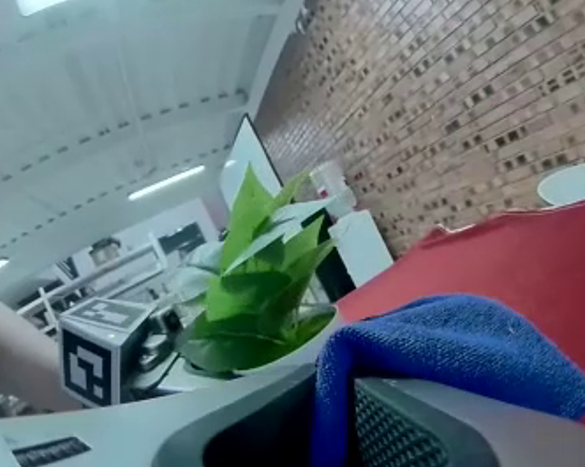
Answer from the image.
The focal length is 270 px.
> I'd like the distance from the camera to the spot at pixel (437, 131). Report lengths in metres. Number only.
1.4
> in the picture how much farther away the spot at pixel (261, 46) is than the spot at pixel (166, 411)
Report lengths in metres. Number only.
2.7
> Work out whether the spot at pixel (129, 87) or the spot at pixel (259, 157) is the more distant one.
spot at pixel (129, 87)
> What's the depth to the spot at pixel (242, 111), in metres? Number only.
3.7
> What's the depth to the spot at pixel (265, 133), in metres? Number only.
3.4
